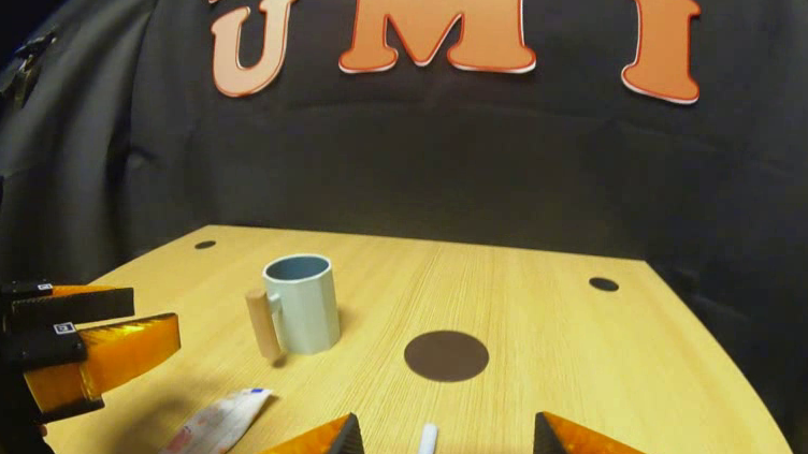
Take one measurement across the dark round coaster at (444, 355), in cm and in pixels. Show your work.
Real size ≈ 8.9 cm
Edges: (404, 356), (488, 356)
Size in pixels = 488 − 404 = 84 px
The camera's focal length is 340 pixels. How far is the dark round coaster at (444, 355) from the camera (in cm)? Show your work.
Distance = focal length × real size ÷ size in pixels = 340 × 8.9 ÷ 84 = 36.0 cm
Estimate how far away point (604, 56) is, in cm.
43.0
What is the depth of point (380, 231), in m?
0.733
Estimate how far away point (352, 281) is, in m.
0.505
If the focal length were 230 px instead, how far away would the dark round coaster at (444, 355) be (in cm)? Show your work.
Distance = focal length × real size ÷ size in pixels = 230 × 8.9 ÷ 84 = 24.4 cm
